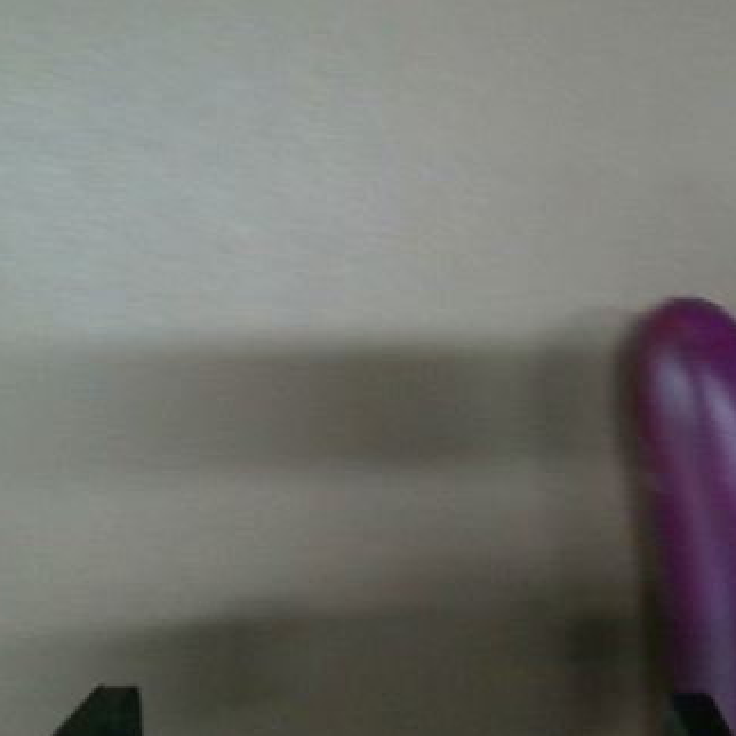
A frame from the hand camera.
Would the eggplant be left of centre in a horizontally flipped copy of this image?
(1) no
(2) yes
Answer:
(2)
If the photo were rotated 180 degrees, which side would the eggplant end up on, right or left?
(1) left
(2) right
Answer:
(1)
